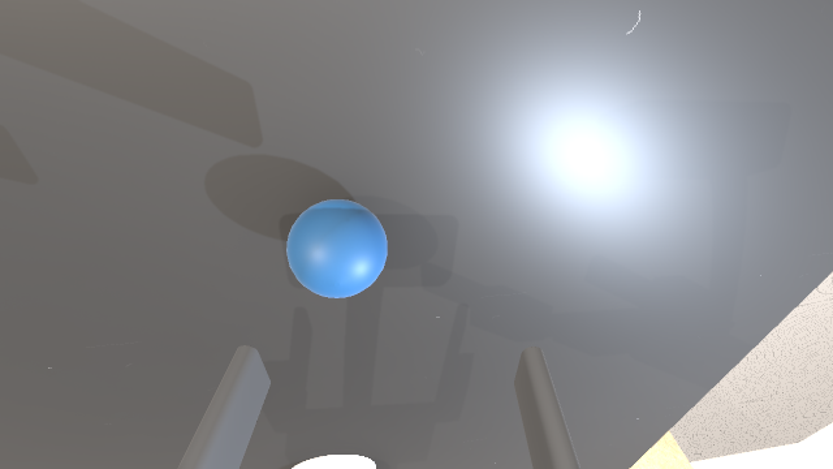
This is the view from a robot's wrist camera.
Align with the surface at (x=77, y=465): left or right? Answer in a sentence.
In this image, the surface at (x=77, y=465) sits on the gripper's left.
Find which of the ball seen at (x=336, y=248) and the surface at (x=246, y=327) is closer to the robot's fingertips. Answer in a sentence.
Checking the ball seen at (x=336, y=248) against the surface at (x=246, y=327), the one nearer my gripper is the ball seen at (x=336, y=248).
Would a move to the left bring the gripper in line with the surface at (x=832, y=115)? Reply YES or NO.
NO
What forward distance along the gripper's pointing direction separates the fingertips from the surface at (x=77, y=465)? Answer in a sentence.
Projected onto the approach axis, the distance from the fingertips to the surface at (x=77, y=465) comes to 2.3 inches.
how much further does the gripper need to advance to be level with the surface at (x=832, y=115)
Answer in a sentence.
Only counting the approach direction, the surface at (x=832, y=115) is forward of the fingertip plane by 4.4 inches.
